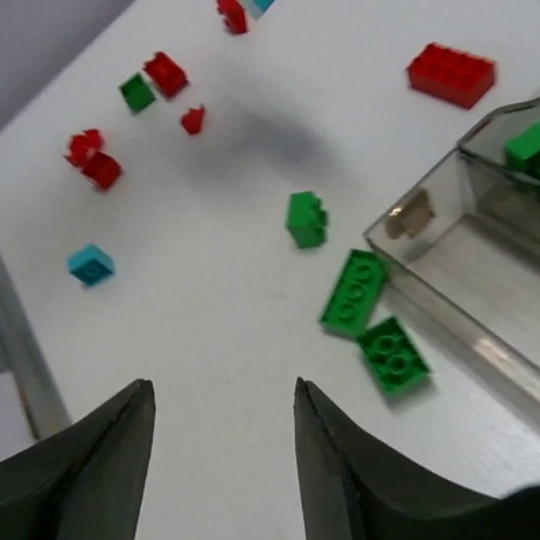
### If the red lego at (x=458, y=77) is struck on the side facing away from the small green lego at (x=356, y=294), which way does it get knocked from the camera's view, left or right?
left

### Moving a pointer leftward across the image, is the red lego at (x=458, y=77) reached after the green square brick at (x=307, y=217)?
no

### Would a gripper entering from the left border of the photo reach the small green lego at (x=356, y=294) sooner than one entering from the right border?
no

